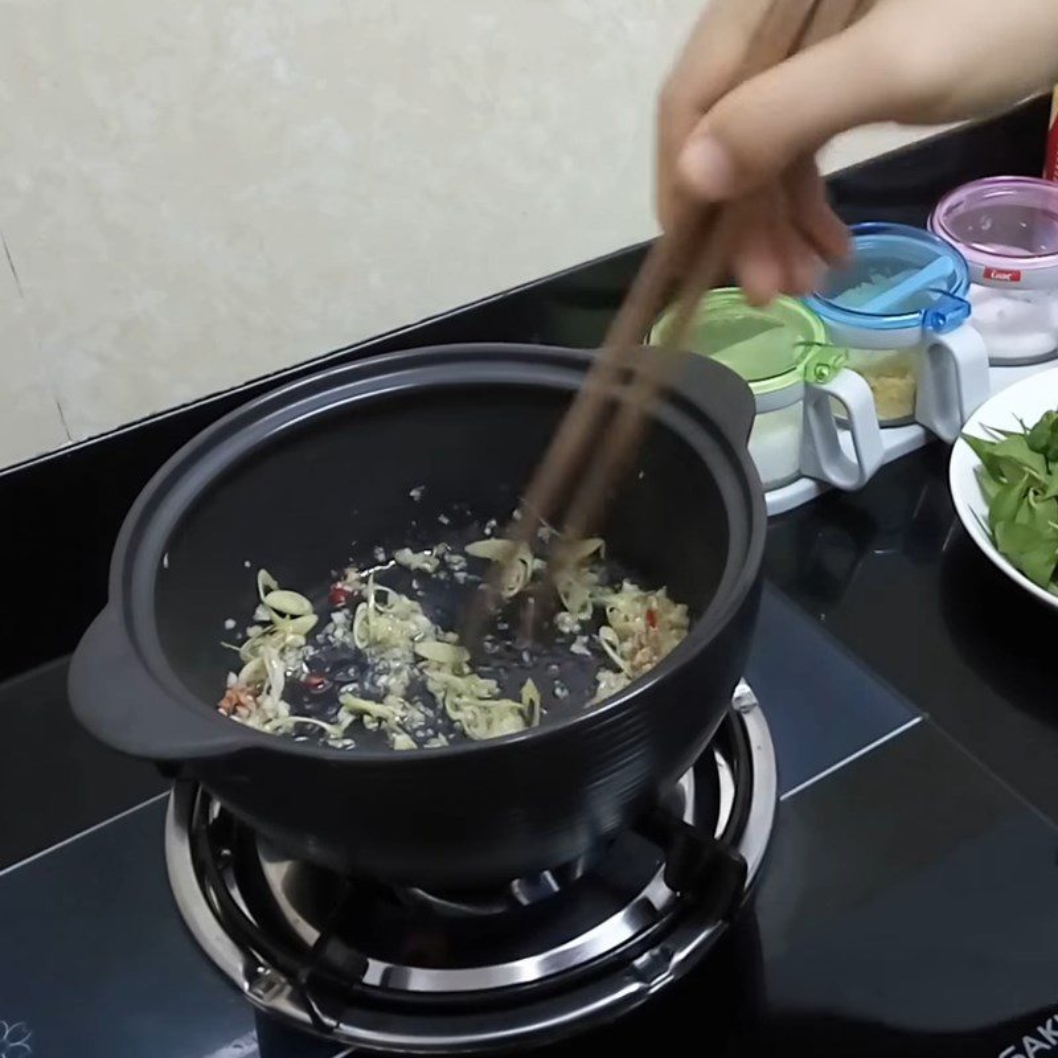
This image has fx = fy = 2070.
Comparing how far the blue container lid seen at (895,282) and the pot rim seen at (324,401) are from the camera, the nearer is the pot rim.
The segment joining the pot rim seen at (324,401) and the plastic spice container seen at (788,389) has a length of 21.6 cm.
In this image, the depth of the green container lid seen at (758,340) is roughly 92.7 cm.
